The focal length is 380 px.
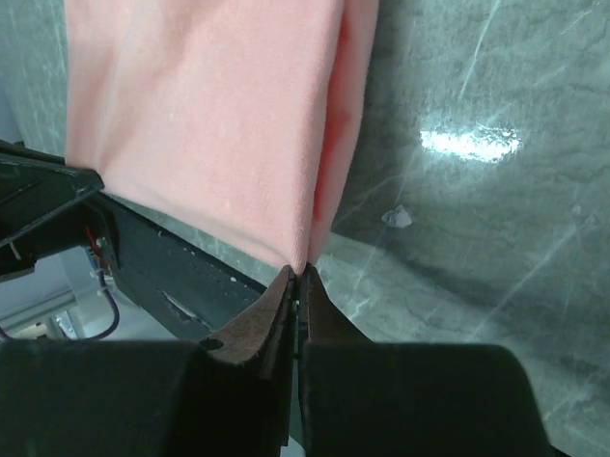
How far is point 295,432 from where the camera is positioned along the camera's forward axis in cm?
6.7

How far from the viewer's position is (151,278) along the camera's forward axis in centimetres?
37.5

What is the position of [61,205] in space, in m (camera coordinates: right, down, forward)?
(-0.171, -0.016, 0.268)

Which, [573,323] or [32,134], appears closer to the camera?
[573,323]

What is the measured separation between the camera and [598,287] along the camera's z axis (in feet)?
0.353

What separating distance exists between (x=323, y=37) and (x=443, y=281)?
0.321ft

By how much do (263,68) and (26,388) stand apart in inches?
5.51

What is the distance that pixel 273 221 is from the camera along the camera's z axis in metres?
0.153

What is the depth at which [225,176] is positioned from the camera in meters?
0.178

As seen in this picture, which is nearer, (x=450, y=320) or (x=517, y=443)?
(x=517, y=443)

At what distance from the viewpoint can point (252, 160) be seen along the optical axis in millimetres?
161

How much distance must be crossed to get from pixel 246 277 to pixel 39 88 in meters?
0.384

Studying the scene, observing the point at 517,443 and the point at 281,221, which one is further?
the point at 281,221

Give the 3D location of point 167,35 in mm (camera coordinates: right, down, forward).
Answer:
(-70, -99, 193)

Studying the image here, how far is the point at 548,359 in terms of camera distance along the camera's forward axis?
126 millimetres

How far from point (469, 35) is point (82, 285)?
71.3 cm

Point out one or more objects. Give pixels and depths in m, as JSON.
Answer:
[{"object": "tabletop", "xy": [469, 143], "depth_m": 0.120}]

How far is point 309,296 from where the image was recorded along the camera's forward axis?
10.7 centimetres
